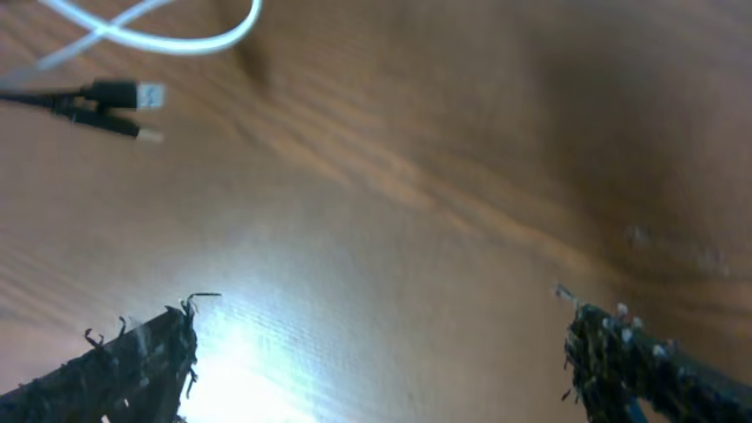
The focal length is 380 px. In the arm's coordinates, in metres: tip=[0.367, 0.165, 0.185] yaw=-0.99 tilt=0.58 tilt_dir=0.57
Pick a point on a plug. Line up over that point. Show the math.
Plug: pixel (119, 94)
Where the gripper would land: (372, 295)
Error right in the image ≈ -0.199 m
Error up in the image ≈ 0.154 m
Image right, in the arm's axes = (cos(yaw), sin(yaw)) = (cos(-0.99), sin(-0.99)) = (0.549, -0.836)
Image up, in the arm's axes = (-sin(yaw), cos(yaw)) = (0.836, 0.549)
Move = error right × image right + error up × image up = -0.199 × (0.549, -0.836) + 0.154 × (0.836, 0.549) = (0.019, 0.251) m
New position = tip + move = (0.367, 0.165) + (0.019, 0.251) = (0.386, 0.416) m
Distance to move = √(0.019² + 0.251²) = 0.252 m
Already lined up (within 0.02 m)? 0.252 ≥ 0.02, so no
